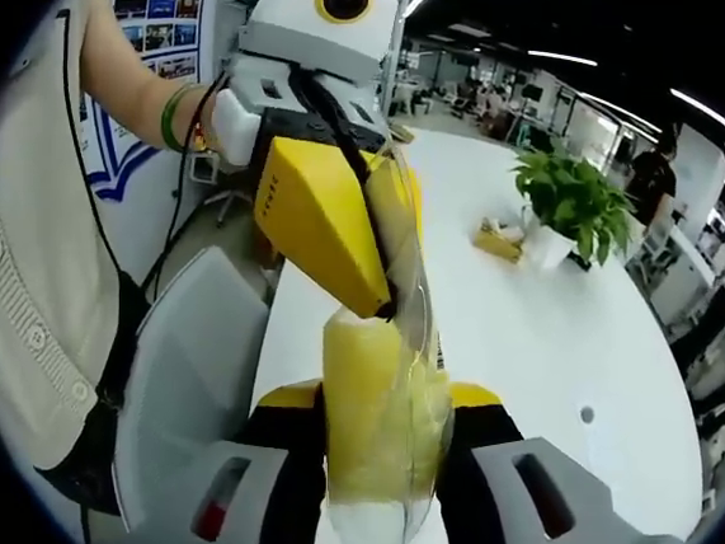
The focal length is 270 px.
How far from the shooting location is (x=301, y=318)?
1.546 feet

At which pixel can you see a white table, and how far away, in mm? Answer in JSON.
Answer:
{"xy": [569, 346], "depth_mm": 447}

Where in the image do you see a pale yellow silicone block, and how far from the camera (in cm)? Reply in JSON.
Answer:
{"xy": [381, 435], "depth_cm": 6.6}

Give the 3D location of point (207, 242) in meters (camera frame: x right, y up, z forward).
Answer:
(-1.196, 0.220, 1.809)

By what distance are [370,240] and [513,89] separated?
20.647 feet

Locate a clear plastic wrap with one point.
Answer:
(410,238)

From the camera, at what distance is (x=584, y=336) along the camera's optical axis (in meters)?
0.466

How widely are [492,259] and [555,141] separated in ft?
1.402

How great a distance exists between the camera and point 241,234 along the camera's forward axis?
190.0cm

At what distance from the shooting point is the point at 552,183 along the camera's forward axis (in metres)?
0.488

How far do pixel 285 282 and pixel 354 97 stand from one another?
45.1 cm

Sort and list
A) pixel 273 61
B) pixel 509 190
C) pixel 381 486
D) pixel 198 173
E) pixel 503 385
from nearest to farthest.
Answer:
pixel 381 486 → pixel 273 61 → pixel 503 385 → pixel 509 190 → pixel 198 173

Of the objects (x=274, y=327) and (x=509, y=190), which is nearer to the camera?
(x=274, y=327)

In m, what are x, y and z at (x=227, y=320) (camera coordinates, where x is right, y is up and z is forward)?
(-0.215, -0.078, 0.384)

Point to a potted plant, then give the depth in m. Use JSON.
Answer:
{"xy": [575, 200], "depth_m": 0.447}

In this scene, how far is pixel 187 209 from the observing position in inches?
72.59

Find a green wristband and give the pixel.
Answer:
[170, 112]

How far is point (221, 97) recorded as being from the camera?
74mm

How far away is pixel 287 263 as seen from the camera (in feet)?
1.847

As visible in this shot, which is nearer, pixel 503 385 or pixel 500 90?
pixel 503 385

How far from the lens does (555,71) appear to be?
320.4cm

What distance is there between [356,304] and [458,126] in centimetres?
555.4
